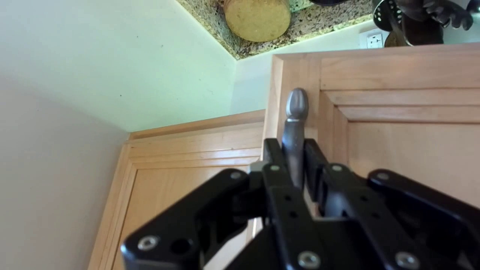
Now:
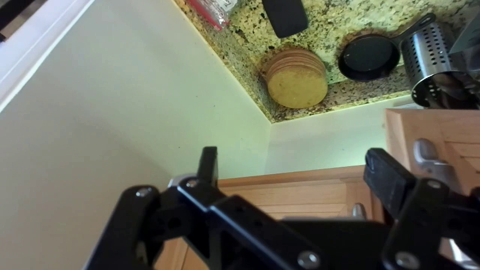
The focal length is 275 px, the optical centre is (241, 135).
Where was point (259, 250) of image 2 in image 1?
on the gripper
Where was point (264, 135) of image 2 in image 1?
[228, 74]
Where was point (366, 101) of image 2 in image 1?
[332, 28]
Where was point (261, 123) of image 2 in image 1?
[224, 60]
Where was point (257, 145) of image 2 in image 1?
[220, 85]
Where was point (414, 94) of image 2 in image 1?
[378, 18]
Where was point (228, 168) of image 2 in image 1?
[186, 112]
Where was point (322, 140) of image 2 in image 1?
hidden
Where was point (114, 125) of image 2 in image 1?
[31, 78]
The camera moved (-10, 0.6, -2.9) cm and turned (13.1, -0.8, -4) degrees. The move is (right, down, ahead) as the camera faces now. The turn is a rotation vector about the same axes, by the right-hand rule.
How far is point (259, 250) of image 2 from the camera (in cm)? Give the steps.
Same point in image 1: it moves with the camera, so can't triangulate
Depth ≈ 7.6 cm
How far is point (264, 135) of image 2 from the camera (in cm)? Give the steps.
Same point in image 1: (228, 74)
Lens distortion: small
Corrected for the turn = (228, 74) rotated by (-13.1, 0.8, 4) degrees = (234, 137)
Disparity in x = 234 − 264 = -30 px
Pixels from centre = 234 − 241 = -7 px
Depth = (focal length × move right − pixels from centre × move ahead) / disparity = (275 × (-10) − (-7) × (-2.9)) / (-30) = (-2750 − 20.3) / (-30) = -2770.3 / (-30) = 92.3 cm
